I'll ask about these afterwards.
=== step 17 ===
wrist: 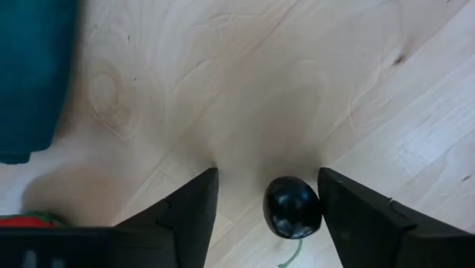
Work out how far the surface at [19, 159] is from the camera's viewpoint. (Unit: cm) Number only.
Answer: 9.8
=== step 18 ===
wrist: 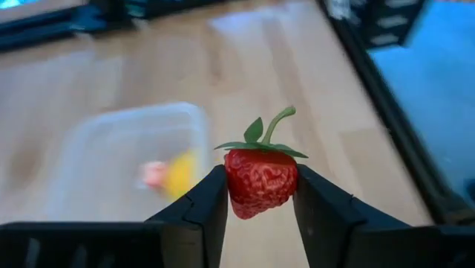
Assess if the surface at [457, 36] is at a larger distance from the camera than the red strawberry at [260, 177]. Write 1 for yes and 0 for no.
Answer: 1
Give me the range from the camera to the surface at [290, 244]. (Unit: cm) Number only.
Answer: 23.1
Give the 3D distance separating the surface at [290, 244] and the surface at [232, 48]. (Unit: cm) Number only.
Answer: 27.5
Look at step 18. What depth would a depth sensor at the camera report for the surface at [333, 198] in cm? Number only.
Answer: 7.3
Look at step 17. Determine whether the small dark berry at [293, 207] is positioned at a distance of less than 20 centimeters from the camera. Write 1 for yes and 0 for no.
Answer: 1
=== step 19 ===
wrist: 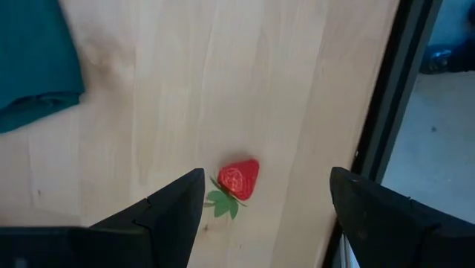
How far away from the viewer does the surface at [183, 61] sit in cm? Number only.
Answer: 19.4
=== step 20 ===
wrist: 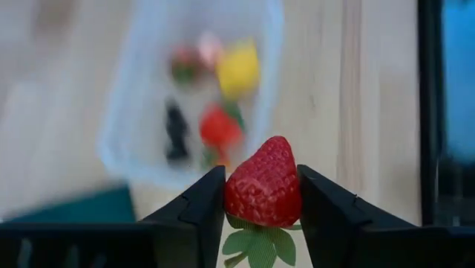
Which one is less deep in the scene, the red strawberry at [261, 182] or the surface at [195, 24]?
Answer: red strawberry at [261, 182]
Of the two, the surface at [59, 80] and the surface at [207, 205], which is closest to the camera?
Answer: surface at [207, 205]
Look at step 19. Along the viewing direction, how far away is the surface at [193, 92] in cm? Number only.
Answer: 19.9
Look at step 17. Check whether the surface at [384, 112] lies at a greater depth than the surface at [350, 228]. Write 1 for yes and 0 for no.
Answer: 1
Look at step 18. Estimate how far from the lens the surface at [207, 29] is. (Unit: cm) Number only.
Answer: 39.2
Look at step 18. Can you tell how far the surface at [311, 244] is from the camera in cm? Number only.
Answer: 8.3
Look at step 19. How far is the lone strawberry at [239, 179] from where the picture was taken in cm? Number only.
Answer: 19.0
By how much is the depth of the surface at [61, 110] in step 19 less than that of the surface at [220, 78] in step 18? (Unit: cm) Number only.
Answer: 13.3
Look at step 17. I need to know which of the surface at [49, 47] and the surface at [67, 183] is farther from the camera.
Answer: surface at [67, 183]
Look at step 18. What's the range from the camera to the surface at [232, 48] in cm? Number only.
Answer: 36.0
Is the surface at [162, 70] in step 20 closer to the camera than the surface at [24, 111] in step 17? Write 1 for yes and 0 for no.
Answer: 0
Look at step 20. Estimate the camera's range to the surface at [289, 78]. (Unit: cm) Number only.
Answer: 28.6
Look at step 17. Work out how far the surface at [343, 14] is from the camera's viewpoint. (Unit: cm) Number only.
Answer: 9.0
